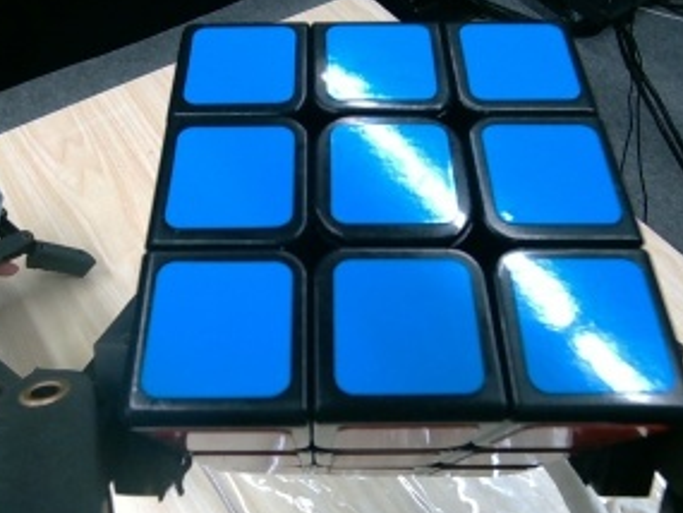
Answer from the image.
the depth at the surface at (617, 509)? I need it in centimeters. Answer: 32.0
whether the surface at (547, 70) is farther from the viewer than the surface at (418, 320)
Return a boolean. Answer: true
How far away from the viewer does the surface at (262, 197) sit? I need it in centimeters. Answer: 7.3
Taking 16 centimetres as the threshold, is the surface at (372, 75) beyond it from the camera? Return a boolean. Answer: false
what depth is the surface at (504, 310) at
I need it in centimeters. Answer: 6.7
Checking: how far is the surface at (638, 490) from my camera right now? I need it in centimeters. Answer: 7.8
